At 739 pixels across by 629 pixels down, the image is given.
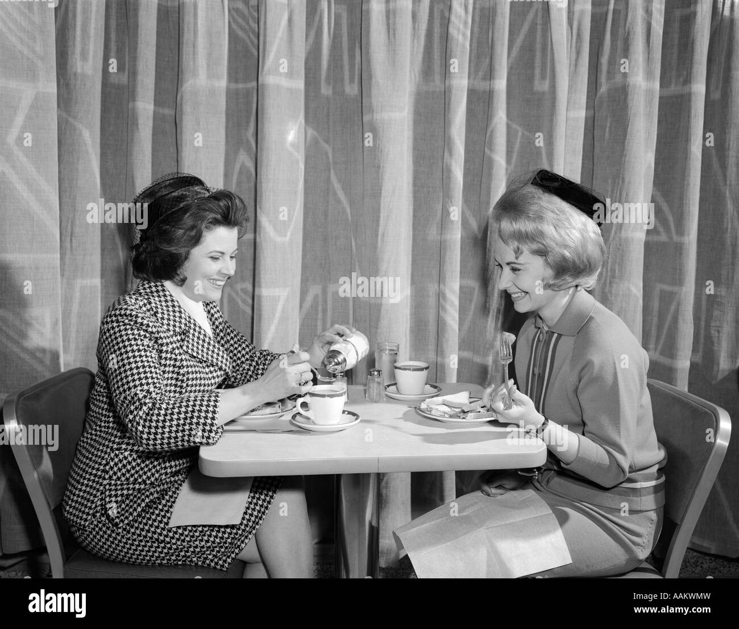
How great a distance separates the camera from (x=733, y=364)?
2.04 metres

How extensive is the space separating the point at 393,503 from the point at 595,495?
2.56ft

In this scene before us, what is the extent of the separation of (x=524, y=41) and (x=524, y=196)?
2.36ft

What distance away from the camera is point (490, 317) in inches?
79.8

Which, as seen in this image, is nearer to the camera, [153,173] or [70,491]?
[70,491]

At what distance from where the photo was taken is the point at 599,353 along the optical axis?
1.30 m

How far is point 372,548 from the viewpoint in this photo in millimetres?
1638

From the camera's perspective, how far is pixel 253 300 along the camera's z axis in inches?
77.8

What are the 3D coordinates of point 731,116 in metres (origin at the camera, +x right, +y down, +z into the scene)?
(1.12, -0.61, 1.99)

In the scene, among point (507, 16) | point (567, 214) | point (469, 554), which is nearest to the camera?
point (469, 554)

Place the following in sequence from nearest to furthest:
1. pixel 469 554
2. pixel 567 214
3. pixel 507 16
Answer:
pixel 469 554, pixel 567 214, pixel 507 16

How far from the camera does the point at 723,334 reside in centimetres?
204

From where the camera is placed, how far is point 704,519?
209cm

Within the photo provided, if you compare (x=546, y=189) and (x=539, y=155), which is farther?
(x=539, y=155)

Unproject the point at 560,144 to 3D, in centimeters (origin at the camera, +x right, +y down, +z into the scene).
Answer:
(58, -51, 194)

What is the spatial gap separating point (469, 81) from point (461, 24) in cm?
16

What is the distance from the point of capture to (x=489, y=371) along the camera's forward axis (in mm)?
2025

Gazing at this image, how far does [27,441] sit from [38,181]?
2.80 ft

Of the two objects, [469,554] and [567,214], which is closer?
[469,554]

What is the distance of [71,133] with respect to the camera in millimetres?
1801

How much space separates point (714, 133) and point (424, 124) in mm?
923

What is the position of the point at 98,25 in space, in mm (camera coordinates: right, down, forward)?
(-755, -803, 1786)

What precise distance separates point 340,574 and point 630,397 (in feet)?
2.73
